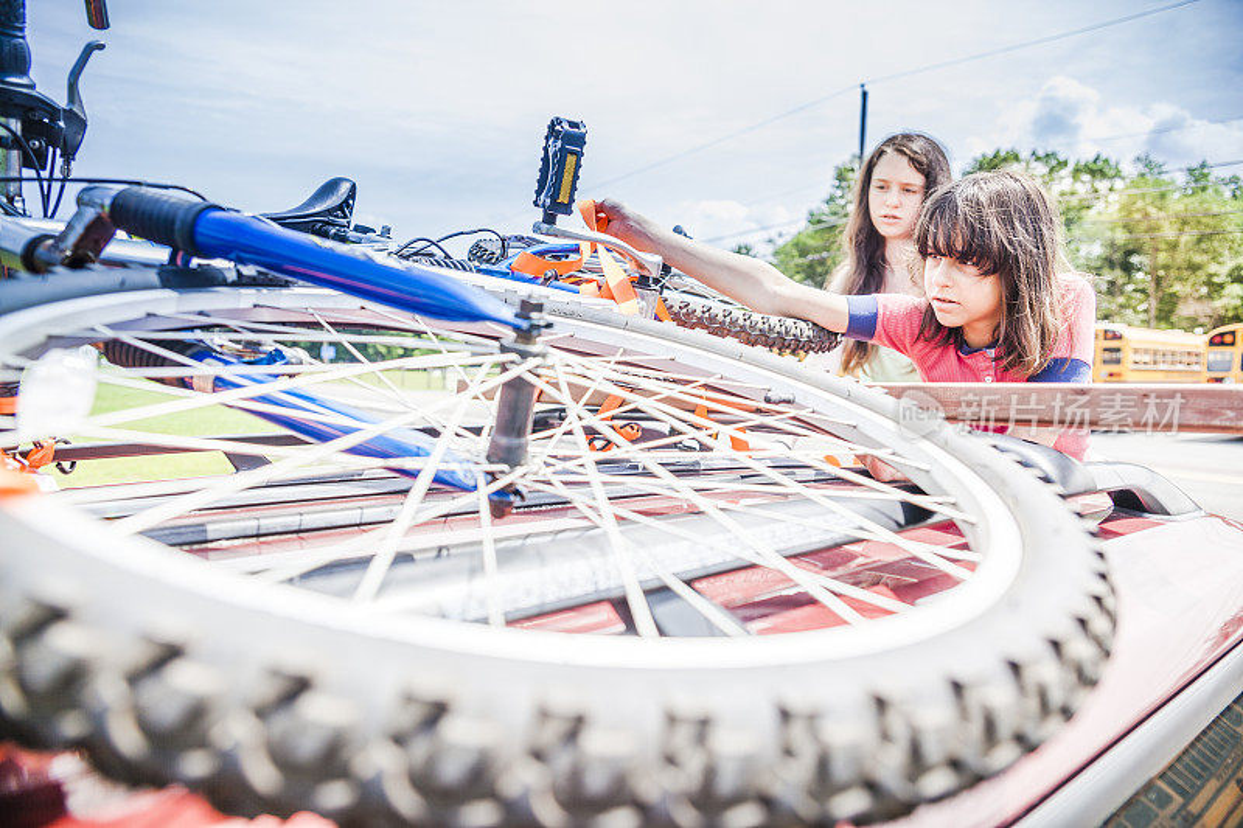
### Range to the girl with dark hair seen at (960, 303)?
Approx. 1.007 meters

